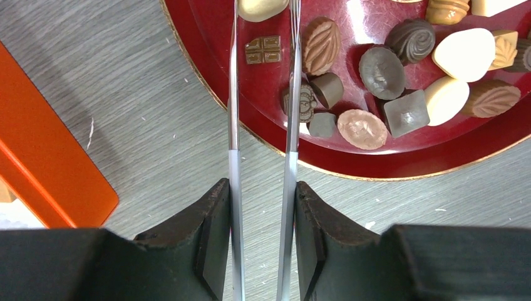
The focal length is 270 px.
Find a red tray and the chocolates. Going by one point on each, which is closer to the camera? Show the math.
Red tray: pixel (376, 164), depth ≈ 20.1 cm
Chocolates: pixel (382, 66), depth ≈ 16.8 cm
Compare the depths: 16.8 < 20.1
Closer: chocolates
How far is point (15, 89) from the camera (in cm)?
16.8
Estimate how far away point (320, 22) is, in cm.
16.2
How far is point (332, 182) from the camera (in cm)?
22.5
